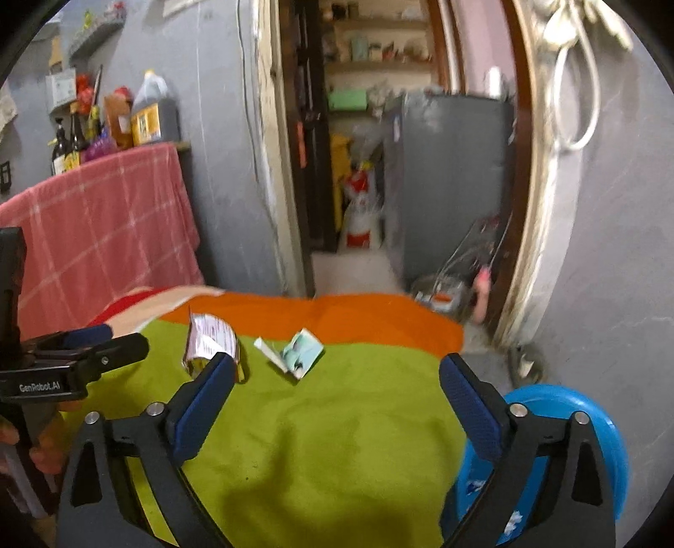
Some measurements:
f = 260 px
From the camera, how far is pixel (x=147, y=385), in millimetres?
Its depth is about 194 mm.
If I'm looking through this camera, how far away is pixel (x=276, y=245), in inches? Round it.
Approximately 27 in.
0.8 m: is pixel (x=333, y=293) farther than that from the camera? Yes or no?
Yes
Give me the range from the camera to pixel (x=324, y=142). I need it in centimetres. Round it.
About 125 cm from the camera.
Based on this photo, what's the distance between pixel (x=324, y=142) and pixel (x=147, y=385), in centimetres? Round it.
Roughly 136 cm in a straight line.
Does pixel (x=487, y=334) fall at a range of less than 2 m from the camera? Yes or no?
Yes
